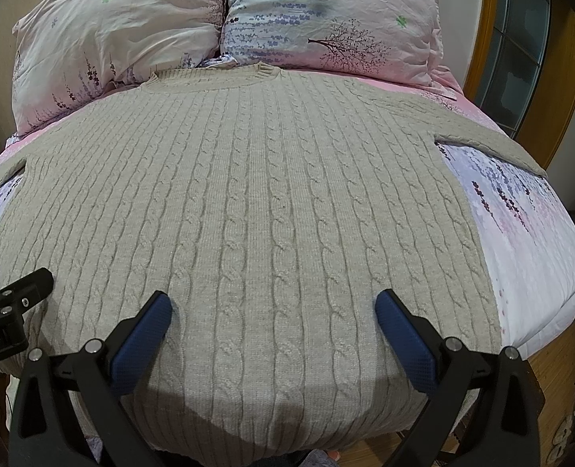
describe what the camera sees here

A beige cable-knit sweater is spread out on a bed with patterned bedding, with black gripper parts in the foreground.

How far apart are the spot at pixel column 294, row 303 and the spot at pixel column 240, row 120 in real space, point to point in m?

Approximately 0.186 meters.

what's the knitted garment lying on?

the bed

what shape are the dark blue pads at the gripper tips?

long with rounded ends

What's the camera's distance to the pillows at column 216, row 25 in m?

Approximately 0.316 meters.

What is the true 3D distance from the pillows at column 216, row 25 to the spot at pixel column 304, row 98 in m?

Approximately 0.274 meters.

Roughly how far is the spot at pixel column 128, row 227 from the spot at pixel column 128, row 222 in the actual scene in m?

Approximately 0.005 meters.

